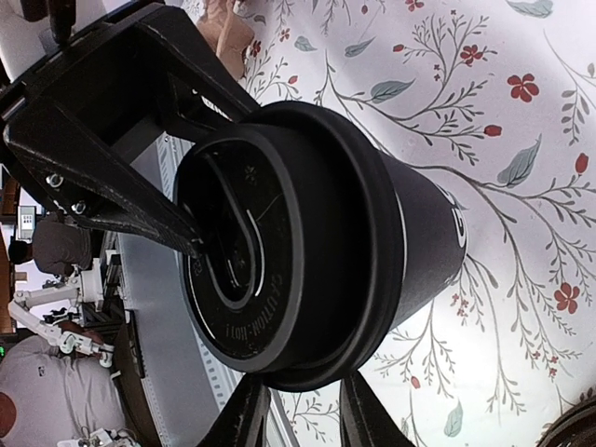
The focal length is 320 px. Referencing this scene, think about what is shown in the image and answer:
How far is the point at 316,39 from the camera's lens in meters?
0.228

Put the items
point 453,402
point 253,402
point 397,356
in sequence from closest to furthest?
point 253,402 < point 453,402 < point 397,356

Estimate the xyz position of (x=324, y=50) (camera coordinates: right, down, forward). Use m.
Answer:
(0.020, -0.133, 0.223)

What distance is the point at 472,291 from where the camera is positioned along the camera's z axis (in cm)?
14.5

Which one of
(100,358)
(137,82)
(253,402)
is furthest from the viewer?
(100,358)

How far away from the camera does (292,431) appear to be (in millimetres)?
243

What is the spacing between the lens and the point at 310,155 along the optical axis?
69 mm

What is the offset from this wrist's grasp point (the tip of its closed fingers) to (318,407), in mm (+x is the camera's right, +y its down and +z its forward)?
(13, 95, 129)

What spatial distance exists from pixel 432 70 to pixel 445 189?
0.071 meters

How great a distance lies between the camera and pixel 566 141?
0.109 metres

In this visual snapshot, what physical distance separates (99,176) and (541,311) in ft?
0.618

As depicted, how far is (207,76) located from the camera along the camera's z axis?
0.336ft

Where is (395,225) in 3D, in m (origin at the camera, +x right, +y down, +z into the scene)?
(0.020, 0.001, 0.064)

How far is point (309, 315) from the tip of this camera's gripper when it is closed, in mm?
45

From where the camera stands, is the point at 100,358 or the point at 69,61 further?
the point at 100,358

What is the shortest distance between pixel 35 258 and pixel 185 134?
2951 mm

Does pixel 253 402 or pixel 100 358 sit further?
pixel 100 358

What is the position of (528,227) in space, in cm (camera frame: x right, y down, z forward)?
(11.0, 0.3, 12.5)

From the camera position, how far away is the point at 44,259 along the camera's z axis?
213.2 cm

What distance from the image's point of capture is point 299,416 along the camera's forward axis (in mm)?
237

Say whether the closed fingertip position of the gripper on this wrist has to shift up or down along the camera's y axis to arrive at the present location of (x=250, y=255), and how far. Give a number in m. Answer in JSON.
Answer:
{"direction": "up", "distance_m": 0.043}

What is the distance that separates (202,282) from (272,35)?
0.866ft

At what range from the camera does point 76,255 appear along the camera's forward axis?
2.438 metres

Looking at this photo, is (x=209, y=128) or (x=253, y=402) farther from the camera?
(x=209, y=128)

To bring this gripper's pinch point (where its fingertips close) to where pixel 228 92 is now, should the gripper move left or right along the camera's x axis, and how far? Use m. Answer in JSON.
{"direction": "left", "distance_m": 0.026}

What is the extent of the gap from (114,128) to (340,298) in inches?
5.02
